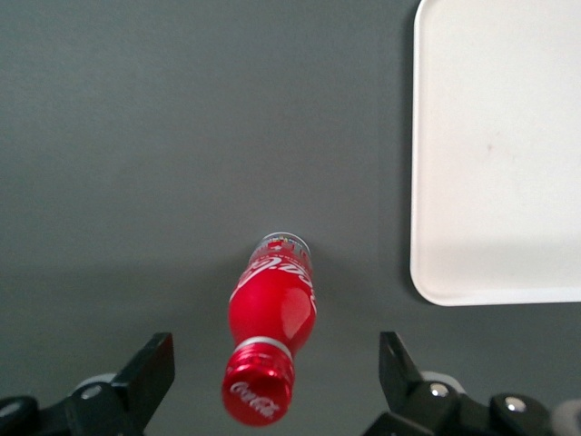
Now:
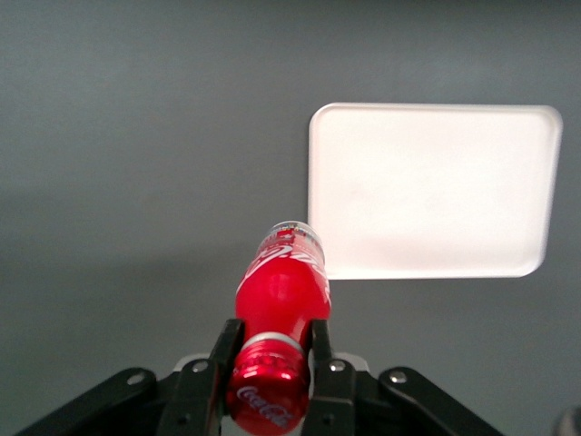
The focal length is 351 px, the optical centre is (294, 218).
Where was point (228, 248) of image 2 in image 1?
hidden
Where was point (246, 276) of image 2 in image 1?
moved
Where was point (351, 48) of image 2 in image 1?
out of view
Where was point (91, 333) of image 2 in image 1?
[53, 404]
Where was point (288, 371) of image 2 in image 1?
moved
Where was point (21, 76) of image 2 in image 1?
out of view
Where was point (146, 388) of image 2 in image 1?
on the gripper
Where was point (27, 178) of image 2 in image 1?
out of view
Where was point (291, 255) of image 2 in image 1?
moved
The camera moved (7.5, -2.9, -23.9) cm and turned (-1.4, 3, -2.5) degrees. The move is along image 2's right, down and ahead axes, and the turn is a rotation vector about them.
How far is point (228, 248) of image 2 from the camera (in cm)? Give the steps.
In image 1: hidden, so can't triangulate
Depth by eye ≈ 54.7 cm
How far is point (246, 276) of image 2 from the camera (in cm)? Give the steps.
In image 1: it moved, so can't triangulate
Depth by eye ≈ 19.3 cm
